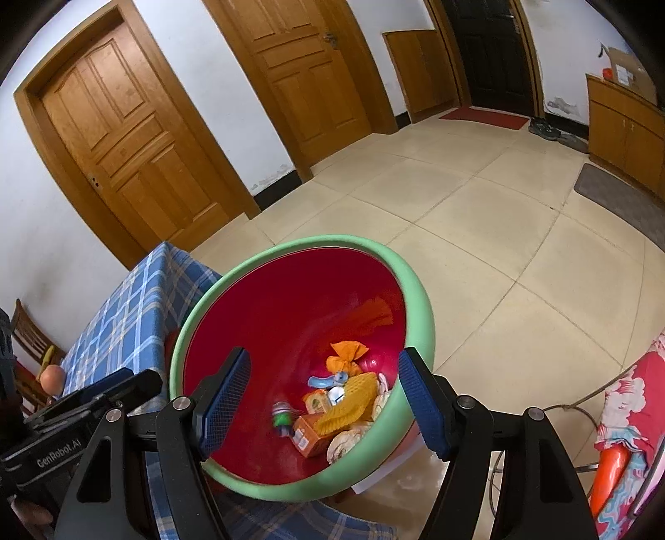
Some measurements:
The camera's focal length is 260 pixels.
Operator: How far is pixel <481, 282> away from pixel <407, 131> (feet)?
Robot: 5.2 ft
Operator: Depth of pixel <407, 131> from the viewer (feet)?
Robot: 5.7 ft
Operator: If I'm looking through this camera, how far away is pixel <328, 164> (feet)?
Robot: 5.8 ft
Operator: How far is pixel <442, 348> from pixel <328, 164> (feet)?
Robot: 5.1 ft
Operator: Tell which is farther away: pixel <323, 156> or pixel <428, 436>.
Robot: pixel <323, 156>
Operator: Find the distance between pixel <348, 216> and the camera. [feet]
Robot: 4.0 ft
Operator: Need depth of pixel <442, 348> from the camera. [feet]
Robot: 2.1 ft
